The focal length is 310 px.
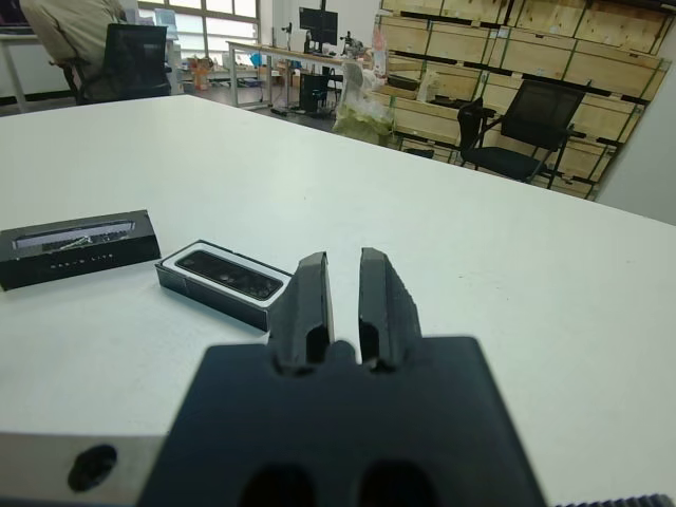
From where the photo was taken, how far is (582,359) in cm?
25.3

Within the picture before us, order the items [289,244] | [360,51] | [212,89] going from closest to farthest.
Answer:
[289,244] < [360,51] < [212,89]

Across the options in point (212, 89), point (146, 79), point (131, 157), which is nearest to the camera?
point (131, 157)

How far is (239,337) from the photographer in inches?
8.83

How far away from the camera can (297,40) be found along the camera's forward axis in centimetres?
363.0

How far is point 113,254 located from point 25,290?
0.207 ft

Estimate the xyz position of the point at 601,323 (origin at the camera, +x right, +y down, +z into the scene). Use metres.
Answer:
(0.241, 0.050, 0.297)

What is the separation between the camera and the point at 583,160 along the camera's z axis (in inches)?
96.25

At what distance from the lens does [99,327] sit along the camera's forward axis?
0.21 metres

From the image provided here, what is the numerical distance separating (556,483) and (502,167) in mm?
2214

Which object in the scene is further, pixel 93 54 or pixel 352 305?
pixel 93 54

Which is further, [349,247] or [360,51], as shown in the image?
[360,51]

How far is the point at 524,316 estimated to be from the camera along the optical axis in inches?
11.39

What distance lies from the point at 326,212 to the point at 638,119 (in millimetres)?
2946

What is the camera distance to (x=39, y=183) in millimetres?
367

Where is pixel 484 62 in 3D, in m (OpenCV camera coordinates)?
(1.082, -1.666, 2.493)

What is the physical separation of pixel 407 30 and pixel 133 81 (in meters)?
2.15

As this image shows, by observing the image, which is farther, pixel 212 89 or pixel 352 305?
pixel 212 89

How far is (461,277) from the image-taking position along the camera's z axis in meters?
0.33

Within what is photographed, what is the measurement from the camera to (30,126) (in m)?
0.54

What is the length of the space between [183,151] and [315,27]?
3.78 metres

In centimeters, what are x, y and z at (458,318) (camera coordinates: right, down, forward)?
(9.6, 4.2, 27.4)

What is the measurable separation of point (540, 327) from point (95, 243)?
1.259ft
